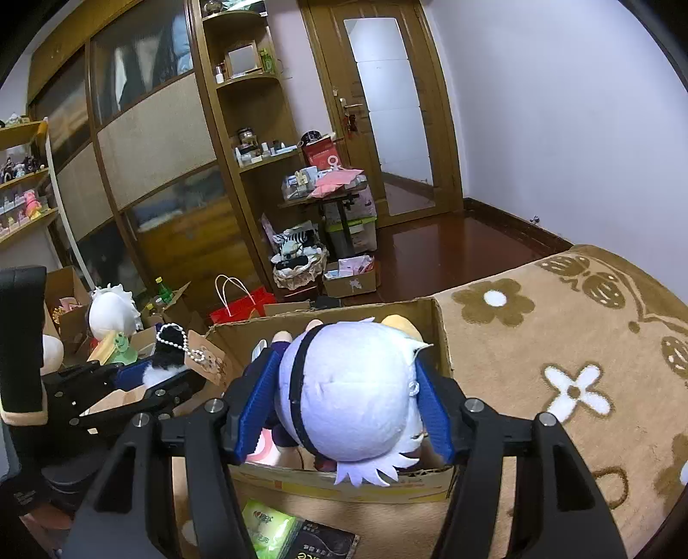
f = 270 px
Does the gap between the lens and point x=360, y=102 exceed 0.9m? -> Yes.
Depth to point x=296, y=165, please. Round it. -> Somewhere near 129cm.
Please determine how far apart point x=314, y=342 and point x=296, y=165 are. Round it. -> I get 137cm.
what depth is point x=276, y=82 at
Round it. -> About 104cm.
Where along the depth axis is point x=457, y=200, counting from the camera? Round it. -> That's 193cm.
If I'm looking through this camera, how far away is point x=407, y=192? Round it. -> Point x=407, y=192 sits about 189cm away.
